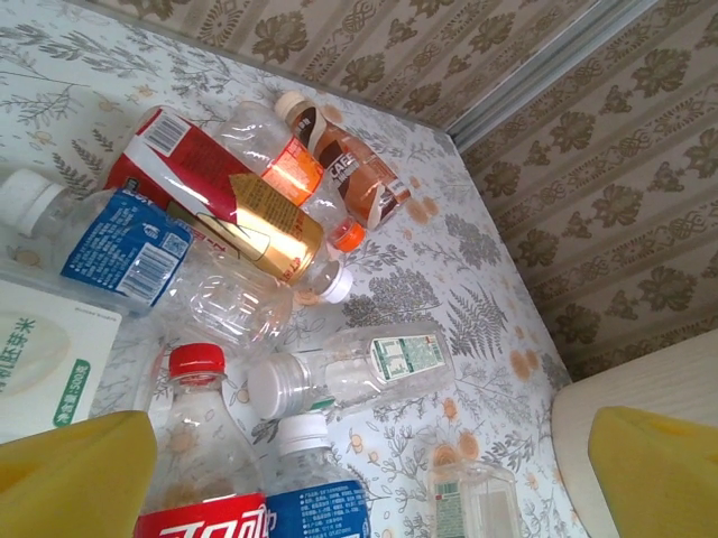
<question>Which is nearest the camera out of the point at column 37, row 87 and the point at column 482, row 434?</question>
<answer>point at column 37, row 87</answer>
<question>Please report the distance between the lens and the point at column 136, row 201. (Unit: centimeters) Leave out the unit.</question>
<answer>23.7</answer>
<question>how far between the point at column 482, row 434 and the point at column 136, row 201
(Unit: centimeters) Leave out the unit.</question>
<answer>38.3</answer>
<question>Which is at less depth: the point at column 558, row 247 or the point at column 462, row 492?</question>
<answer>point at column 462, row 492</answer>
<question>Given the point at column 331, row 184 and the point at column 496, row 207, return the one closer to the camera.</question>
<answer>point at column 331, row 184</answer>
